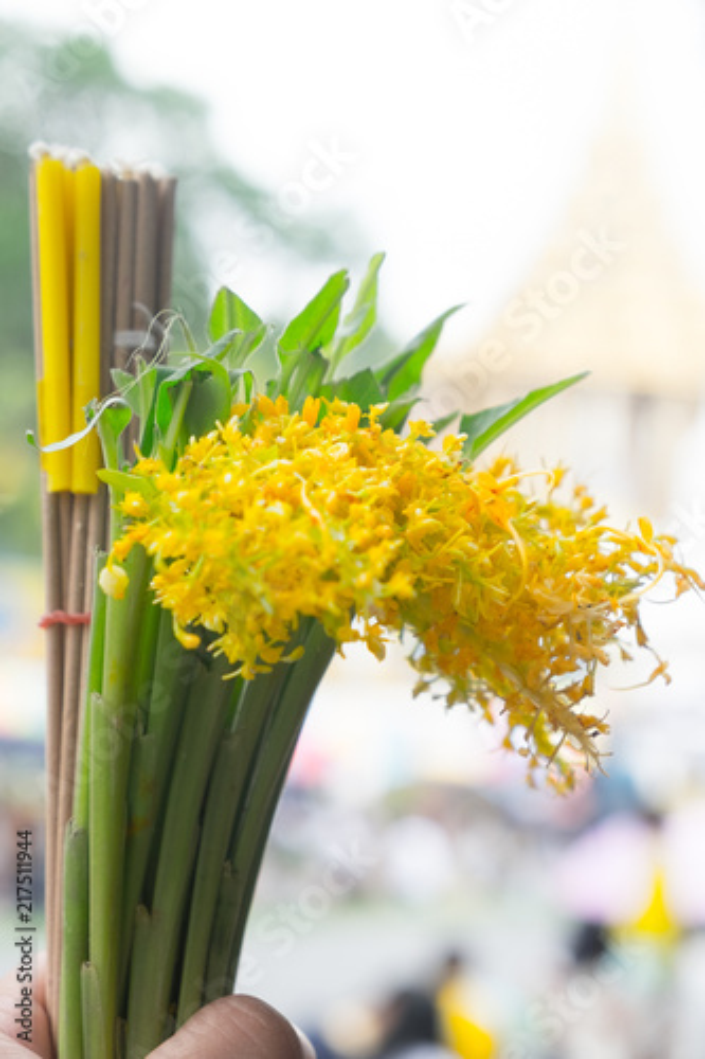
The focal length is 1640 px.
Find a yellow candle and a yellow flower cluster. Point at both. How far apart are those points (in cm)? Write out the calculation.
Yellow candle: at (53, 322), depth: about 46.9 cm
Yellow flower cluster: at (392, 562), depth: about 38.5 cm
Gap across the image: about 11.6 cm
Depth gap = 46.9 - 38.5 = 8.4 cm
Straight-line distance = sqrt(gap across the image^2 + depth gap^2) = sqrt(11.6^2 + 8.4^2) = 14.3 cm
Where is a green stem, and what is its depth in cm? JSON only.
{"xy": [151, 769], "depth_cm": 43.0}
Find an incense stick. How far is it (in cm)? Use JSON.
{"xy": [56, 627], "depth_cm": 47.2}
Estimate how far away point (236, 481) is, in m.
0.38
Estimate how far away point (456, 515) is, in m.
0.39
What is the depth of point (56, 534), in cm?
47.6
